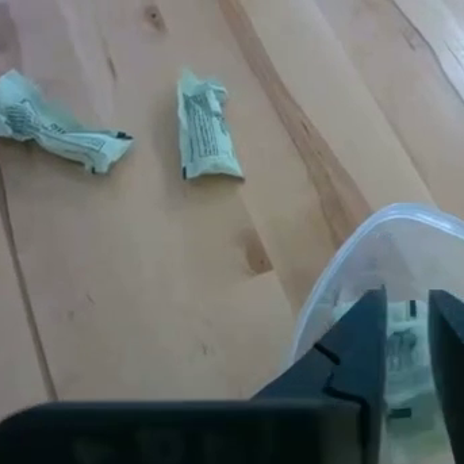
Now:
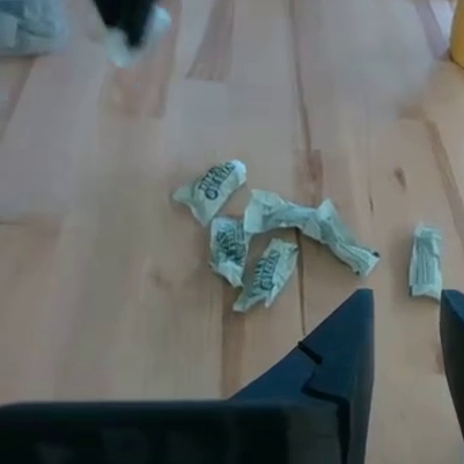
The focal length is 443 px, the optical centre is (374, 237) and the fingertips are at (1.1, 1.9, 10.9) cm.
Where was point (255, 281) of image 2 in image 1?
out of view
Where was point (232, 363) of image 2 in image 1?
out of view
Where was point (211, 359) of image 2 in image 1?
out of view
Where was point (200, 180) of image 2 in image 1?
out of view
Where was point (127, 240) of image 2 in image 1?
out of view
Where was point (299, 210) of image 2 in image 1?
out of view
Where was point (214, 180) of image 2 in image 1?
out of view
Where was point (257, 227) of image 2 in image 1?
out of view
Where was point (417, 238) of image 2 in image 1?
[184, 97]
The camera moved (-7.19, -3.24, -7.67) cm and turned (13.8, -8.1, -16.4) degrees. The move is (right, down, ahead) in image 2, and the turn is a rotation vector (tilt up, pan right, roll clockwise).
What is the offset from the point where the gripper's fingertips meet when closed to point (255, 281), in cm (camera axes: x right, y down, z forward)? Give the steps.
Match in image 1: out of view, so can't triangulate
Depth by eye ≈ 24.9 cm
Right of the camera = (x − centre x) × depth / focal length = (255 − 374) × 24.9 / 443 = -6.7 cm
Down from the camera = (y − centre y) × depth / focal length = (281 − 237) × 24.9 / 443 = 2.5 cm
Offset = (right, down, depth) − fingertips = (-6.7, 2.5, 24.9) − (1.1, 1.9, 10.9) = (-7.8, 0.6, 14.0) cm
Between the fingers? no
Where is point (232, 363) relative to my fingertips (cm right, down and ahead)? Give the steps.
Match in image 1: out of view, so can't triangulate
Depth by eye ≈ 23.0 cm
Right of the camera = (x − centre x) × depth / focal length = (232 − 374) × 23.0 / 443 = -7.4 cm
Down from the camera = (y − centre y) × depth / focal length = (363 − 237) × 23.0 / 443 = 6.5 cm
Offset = (right, down, depth) − fingertips = (-7.4, 6.5, 23.0) − (1.1, 1.9, 10.9) = (-8.5, 4.6, 12.1) cm
Between the fingers? no
